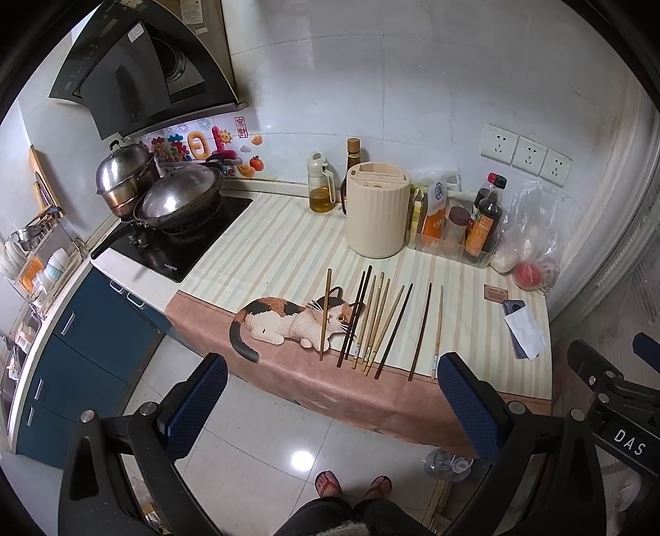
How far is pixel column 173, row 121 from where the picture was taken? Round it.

61 centimetres

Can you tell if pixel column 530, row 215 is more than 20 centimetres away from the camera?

yes

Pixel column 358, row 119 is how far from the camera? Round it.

55 centimetres

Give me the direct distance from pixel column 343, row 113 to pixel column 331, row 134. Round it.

8 centimetres

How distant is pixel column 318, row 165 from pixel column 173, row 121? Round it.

56 centimetres

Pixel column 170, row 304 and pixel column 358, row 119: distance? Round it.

68 centimetres

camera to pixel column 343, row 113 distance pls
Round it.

55 centimetres

